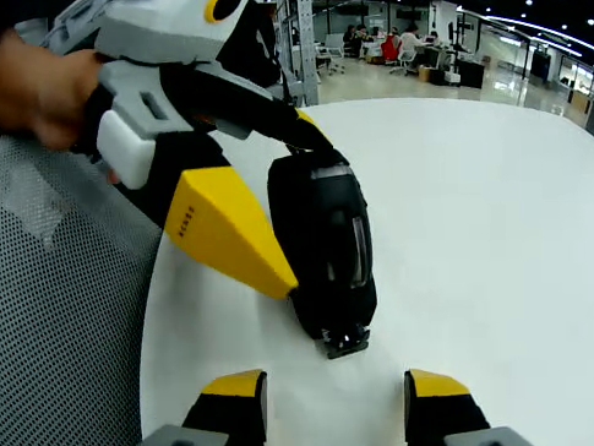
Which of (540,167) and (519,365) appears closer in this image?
(519,365)

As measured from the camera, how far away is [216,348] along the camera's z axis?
14.9cm

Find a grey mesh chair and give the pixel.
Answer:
[41, 304]

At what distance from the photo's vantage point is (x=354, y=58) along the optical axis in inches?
187.96

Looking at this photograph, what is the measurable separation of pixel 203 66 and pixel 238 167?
0.184 meters

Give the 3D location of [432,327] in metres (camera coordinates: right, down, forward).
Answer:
(0.082, 0.063, 0.133)

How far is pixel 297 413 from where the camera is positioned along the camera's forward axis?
0.367 feet

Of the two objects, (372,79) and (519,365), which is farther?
(372,79)

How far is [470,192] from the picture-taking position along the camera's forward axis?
221mm

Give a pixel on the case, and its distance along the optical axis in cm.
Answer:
(327, 244), 11.2 cm

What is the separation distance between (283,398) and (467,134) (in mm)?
424

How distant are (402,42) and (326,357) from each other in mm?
5193

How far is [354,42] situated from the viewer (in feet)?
15.298

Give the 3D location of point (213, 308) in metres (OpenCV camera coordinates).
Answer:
(-0.062, 0.059, 0.173)

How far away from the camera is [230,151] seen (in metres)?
0.368

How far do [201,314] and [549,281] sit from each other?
0.904 ft

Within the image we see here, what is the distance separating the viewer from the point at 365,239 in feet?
0.363

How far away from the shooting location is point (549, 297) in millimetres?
121

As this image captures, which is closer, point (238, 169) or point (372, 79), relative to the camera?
point (238, 169)
